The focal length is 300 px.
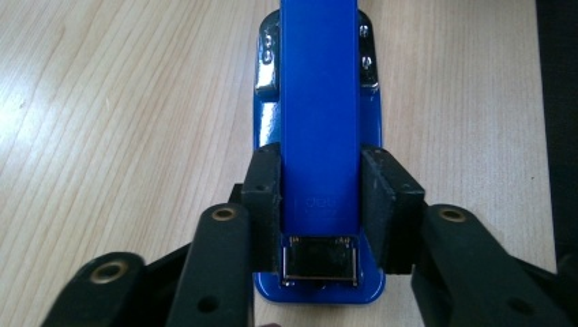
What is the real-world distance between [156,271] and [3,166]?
0.468ft

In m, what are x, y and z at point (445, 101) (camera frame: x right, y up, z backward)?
(0.072, 0.029, -0.137)

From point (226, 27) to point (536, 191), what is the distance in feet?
0.546

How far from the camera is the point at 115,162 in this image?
0.466 ft

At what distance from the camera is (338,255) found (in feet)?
0.300

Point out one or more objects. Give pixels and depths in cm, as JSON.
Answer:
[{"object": "blue stapler", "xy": [318, 102], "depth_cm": 8.9}]

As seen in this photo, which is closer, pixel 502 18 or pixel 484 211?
pixel 484 211

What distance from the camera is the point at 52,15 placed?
0.588ft

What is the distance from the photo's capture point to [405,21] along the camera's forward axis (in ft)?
0.505

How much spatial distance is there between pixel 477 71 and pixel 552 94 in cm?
3.7

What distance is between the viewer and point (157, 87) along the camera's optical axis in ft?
0.506

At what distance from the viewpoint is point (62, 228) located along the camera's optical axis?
0.438 feet

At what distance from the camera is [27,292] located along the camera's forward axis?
0.410ft

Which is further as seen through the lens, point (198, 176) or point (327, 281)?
point (198, 176)

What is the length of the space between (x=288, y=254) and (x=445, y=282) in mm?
46

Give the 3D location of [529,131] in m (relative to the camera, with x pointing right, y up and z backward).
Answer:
(0.105, 0.014, -0.128)

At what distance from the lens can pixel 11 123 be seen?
15.5cm

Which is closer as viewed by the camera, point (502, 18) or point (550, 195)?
point (550, 195)
